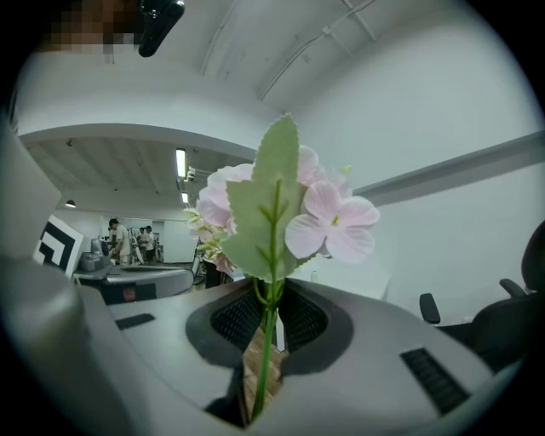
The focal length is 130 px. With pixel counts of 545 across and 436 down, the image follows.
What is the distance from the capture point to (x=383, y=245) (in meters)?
0.797

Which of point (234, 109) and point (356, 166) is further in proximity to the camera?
point (234, 109)

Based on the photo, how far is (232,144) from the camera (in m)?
1.130

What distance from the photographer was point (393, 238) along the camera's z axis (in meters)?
0.735

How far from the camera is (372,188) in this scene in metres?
0.842

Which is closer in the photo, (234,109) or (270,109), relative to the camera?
(234,109)

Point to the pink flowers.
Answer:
(328, 224)

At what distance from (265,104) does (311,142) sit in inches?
38.54

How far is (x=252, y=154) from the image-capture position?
1324 mm

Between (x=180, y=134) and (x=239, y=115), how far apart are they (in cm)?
68.8

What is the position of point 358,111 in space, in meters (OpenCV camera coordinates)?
(0.716, -0.915, 0.794)

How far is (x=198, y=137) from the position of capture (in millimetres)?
963

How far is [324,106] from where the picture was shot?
3.468 ft

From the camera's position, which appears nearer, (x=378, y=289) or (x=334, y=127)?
(x=378, y=289)

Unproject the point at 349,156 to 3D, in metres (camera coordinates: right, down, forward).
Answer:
(0.612, -0.503, 0.902)

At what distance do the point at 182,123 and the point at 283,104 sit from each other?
1.367m

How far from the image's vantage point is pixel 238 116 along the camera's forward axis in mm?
1190

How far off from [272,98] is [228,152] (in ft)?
3.408
